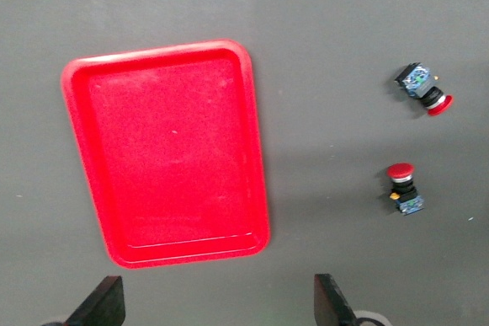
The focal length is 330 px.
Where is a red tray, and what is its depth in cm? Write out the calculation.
Location: (164, 118)
Endpoints: (153, 48), (181, 262)
Apparent size = sqrt((181 - 153)^2 + (262 - 48)^2) = 216 px
Actual size: about 33.2 cm
Depth = focal length * actual size / apparent size = 330 * 33.2 / 216 = 50.7 cm
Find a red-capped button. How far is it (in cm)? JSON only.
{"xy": [403, 169], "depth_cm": 50.2}
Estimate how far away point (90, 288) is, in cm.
58.0
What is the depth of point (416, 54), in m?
0.47
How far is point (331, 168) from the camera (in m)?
0.52
